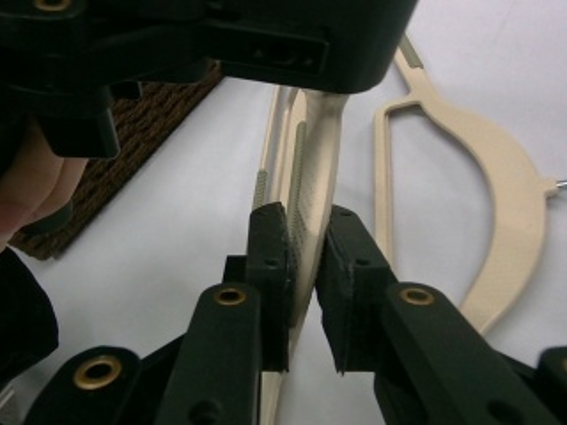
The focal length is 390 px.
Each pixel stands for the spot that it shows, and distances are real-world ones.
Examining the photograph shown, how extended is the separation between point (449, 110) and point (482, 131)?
25 mm

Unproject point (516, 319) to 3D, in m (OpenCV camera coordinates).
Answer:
(0.089, 0.041, 0.149)

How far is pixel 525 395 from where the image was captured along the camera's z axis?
0.050 m

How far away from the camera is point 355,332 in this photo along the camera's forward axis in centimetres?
7.9

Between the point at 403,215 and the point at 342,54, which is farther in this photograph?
the point at 403,215

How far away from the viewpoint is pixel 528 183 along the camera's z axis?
0.571 ft

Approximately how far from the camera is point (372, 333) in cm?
7.9

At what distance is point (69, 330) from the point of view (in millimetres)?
254

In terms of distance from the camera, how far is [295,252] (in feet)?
0.298

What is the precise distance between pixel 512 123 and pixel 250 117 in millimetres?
176

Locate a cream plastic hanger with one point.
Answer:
[310, 177]

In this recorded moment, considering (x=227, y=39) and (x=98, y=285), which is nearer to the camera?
(x=227, y=39)

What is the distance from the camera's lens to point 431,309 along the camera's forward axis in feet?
0.223

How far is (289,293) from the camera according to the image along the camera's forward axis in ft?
0.267

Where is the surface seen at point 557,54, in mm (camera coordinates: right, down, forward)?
(146, -85, 209)

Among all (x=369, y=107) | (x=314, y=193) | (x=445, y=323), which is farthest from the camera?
(x=369, y=107)

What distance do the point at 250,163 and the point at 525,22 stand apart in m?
0.188

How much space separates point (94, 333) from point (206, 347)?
0.223 m
